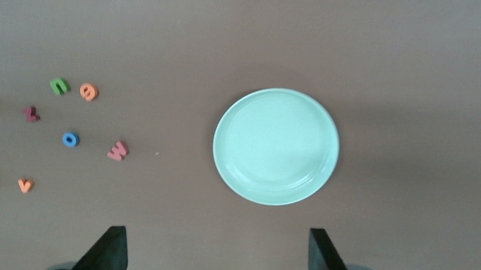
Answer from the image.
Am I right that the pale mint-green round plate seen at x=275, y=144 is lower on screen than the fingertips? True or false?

false

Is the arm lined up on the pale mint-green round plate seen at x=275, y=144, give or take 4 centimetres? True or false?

false

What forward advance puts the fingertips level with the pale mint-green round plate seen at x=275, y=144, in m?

0.347

